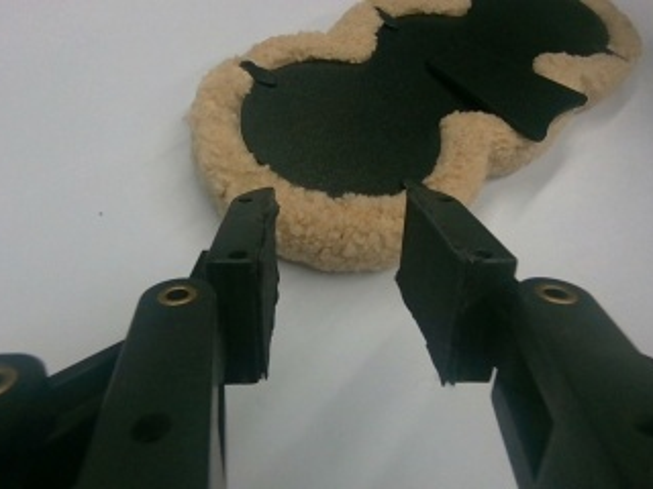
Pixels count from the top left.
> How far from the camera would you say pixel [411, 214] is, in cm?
The depth is 10.4 cm.
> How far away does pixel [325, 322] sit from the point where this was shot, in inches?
Estimated at 6.7 in.
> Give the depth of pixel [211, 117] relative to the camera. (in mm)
It's about 185 mm away.
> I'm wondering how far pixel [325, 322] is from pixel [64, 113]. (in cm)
Somewhere around 16.4 cm.
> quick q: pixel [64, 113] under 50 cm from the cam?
Yep.
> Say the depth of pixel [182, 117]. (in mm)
Around 220 mm.
